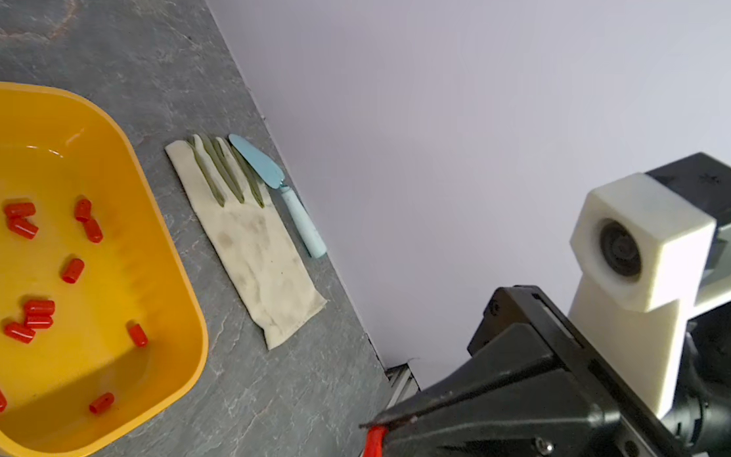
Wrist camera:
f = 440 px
| the spot at pixel 110,34 camera distance | 49.1 centimetres |
| farther from lens, the spot at pixel 439,308 or the spot at pixel 189,427 | the spot at pixel 439,308 |
| camera range gap the spot at pixel 397,104 over the spot at pixel 30,146 | 27.5 centimetres |
